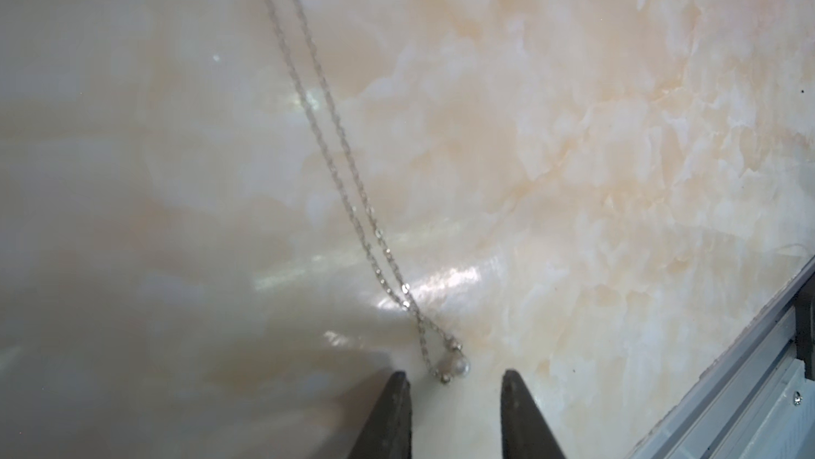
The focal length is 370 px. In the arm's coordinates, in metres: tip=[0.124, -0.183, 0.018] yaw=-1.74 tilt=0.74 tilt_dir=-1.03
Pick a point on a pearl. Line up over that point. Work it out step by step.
Pearl: pixel (456, 366)
Spot straight below the gripper: (435, 375)
Offset right in the image ~ 0.007 m
Offset up in the image ~ 0.000 m
Image right, in the arm's axes = (cos(yaw), sin(yaw)) = (cos(-1.74), sin(-1.74)) = (-0.168, -0.986)
Image up, in the arm's axes = (-sin(yaw), cos(yaw)) = (0.986, -0.168)
Move = offset right * image right + offset up * image up = 0.007 * (-0.168, -0.986) + 0.000 * (0.986, -0.168) = (-0.001, -0.007) m
Goal = tip + move = (0.124, -0.183) + (-0.001, -0.007) = (0.123, -0.190) m
Distance to move = sqrt((-0.001)**2 + (-0.007)**2) = 0.007 m
Lined up already (within 0.02 m)? 0.007 < 0.02, so yes
